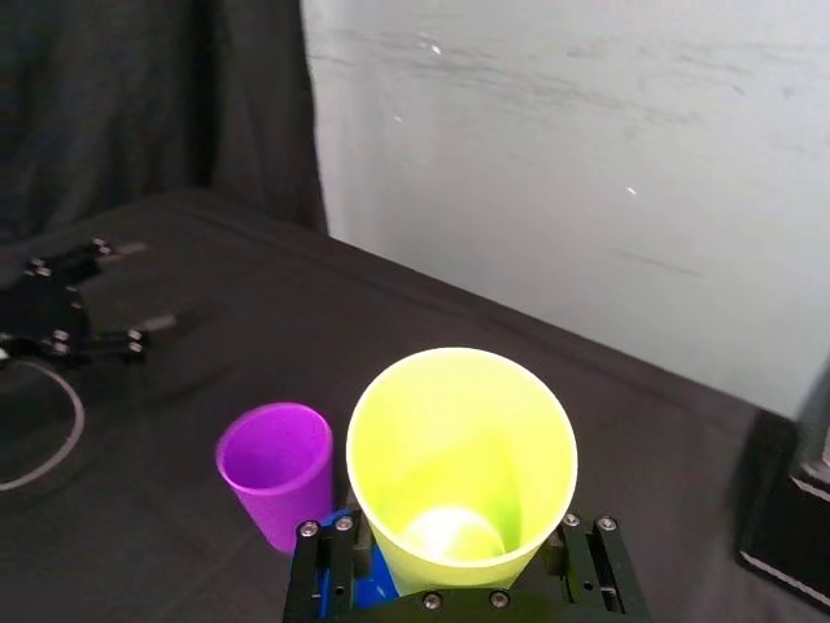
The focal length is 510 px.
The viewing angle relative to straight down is 54°.
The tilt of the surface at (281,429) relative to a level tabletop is 79°.
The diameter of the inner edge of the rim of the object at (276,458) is 57 mm.
